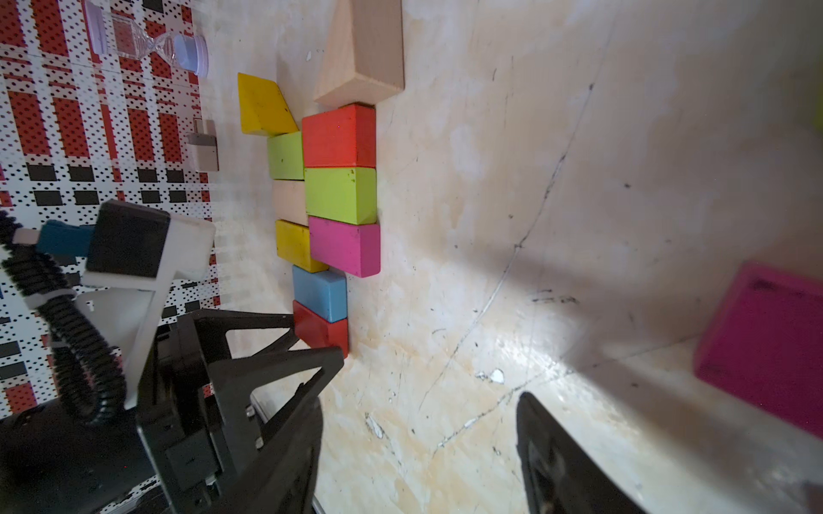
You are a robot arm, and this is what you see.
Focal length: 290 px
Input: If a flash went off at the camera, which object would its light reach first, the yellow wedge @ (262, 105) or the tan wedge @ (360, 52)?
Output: the tan wedge
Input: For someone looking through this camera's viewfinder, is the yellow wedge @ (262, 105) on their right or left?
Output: left
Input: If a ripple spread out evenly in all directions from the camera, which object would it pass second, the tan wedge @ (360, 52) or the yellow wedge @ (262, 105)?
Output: the yellow wedge
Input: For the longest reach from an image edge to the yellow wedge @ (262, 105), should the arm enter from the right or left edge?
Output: right
